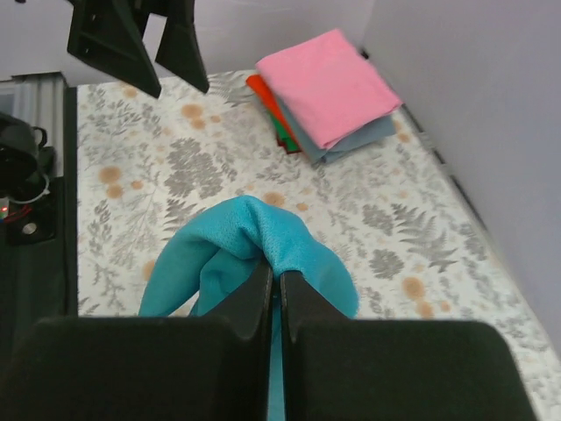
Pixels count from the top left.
> is the camera less than 100 cm away from the point at 514,169
Format: JSON
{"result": true}
> whats closer to the camera the point at 376,36 or the point at 178,207
Format: JSON
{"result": "point at 178,207"}
> What's the z-distance of the point at 54,26 from the camera? Give it in cm. Format: JSON
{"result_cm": 65.9}
> What distance separates the point at 118,141 from the point at 178,207? Give it in cm. Format: JSON
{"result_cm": 19.7}
> Does the point at 181,74 appear closer to the camera than the point at 118,141 in this picture? Format: JSON
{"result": true}
> camera to the point at 233,147 distance pls
Give it in cm. Format: JSON
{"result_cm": 69.4}
> The point at 54,26 is how far from the point at 181,74? Give it in cm. Format: JSON
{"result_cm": 45.5}
